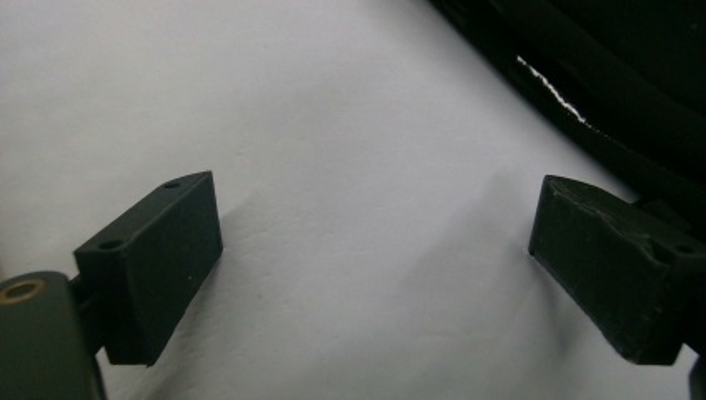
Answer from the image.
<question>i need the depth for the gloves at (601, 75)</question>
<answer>0.121 metres</answer>
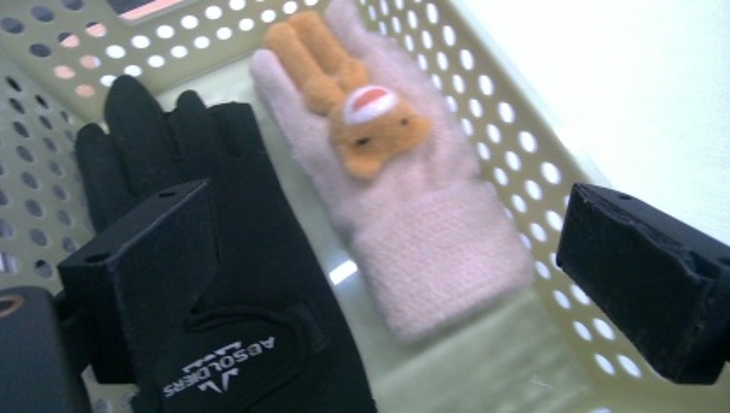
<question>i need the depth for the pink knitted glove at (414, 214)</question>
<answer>0.161 metres</answer>
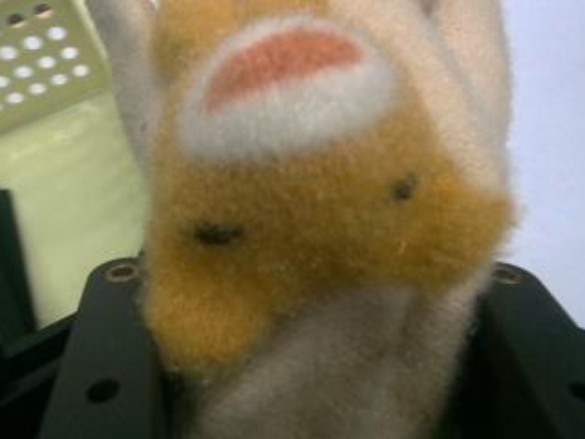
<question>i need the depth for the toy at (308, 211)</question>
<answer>0.052 metres</answer>
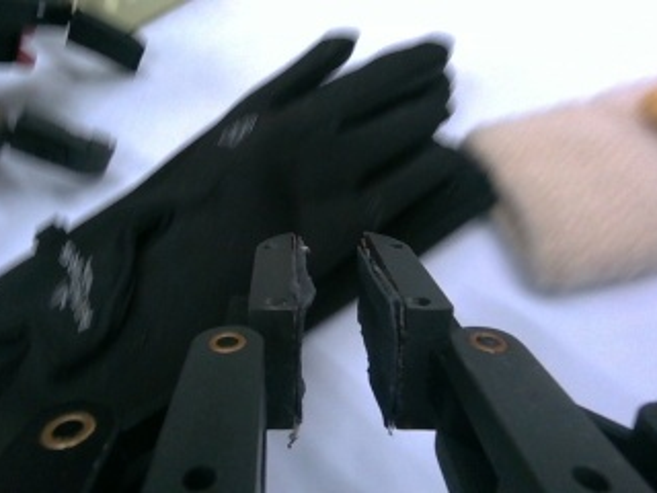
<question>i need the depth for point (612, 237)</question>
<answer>0.151 metres</answer>
